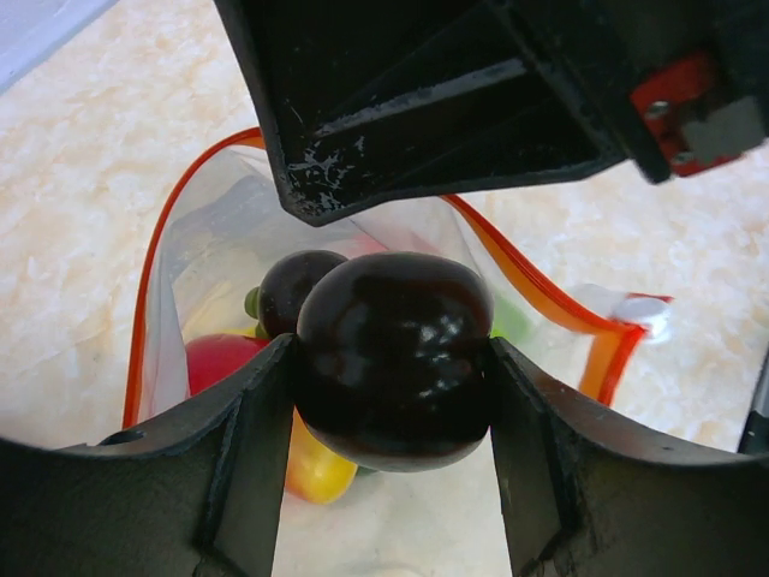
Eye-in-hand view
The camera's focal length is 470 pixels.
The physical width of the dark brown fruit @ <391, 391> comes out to 4.6 cm.
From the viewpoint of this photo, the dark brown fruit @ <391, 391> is 11.5 cm away.
